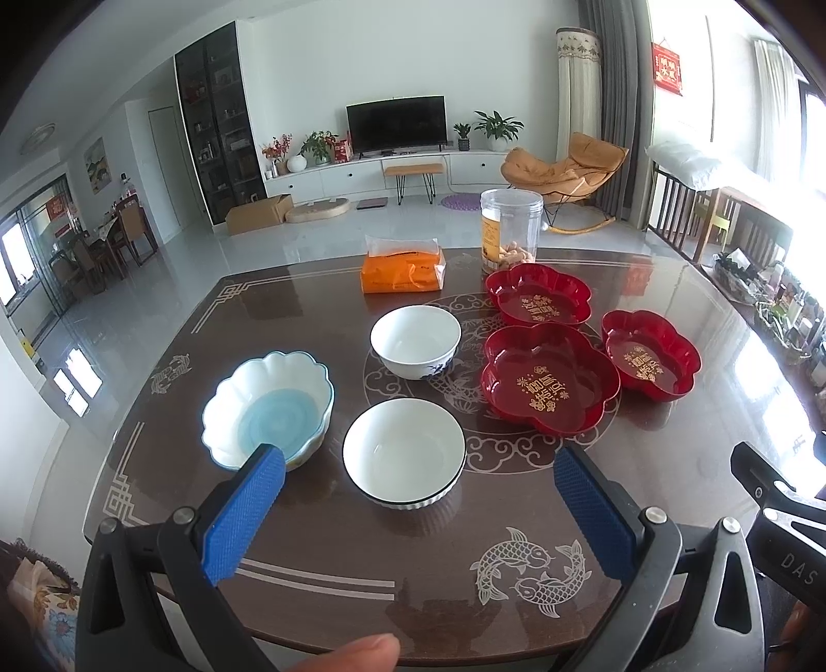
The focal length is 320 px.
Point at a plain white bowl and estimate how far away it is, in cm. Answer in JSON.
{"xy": [402, 451], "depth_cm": 31.3}
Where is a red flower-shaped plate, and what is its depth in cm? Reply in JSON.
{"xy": [546, 379], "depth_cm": 38.9}
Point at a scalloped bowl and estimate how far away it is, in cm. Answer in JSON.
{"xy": [276, 400], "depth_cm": 39.3}
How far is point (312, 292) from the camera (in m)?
0.603
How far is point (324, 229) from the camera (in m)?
2.269
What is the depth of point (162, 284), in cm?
216.8
